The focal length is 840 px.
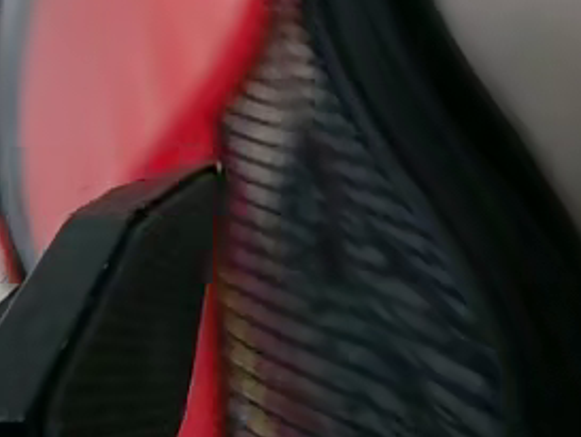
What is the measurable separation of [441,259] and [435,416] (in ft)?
0.062

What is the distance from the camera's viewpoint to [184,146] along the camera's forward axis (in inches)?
6.11

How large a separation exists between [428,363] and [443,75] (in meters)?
0.040

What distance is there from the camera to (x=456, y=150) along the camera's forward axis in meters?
0.110

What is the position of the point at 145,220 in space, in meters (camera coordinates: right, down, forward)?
(-0.013, 0.000, 0.081)

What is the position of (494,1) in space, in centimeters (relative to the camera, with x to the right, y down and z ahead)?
(3.4, -3.6, 13.4)

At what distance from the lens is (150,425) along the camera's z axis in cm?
8.2

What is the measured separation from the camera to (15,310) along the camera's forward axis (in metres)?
0.072

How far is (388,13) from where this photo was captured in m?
0.123

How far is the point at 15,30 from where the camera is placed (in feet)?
0.825

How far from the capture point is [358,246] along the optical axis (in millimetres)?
117

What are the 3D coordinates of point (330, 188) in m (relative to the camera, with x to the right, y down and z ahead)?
(0.006, -0.004, 0.122)

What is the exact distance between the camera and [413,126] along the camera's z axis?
114mm

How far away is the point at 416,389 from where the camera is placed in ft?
0.349
